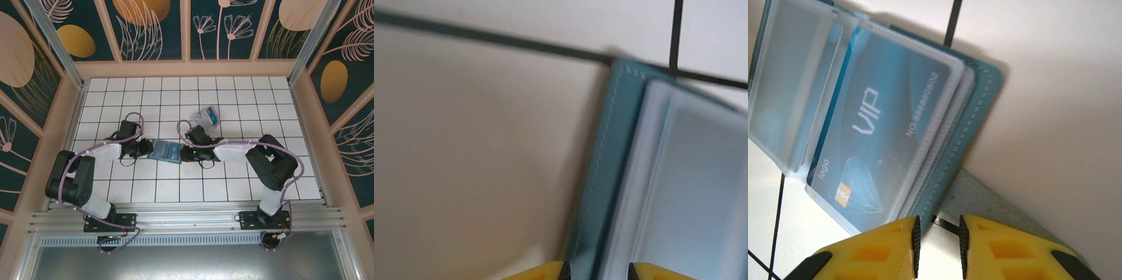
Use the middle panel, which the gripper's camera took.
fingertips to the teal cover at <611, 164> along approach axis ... 1.0 inches
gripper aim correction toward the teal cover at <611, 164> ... right 0.2 inches / up 0.9 inches
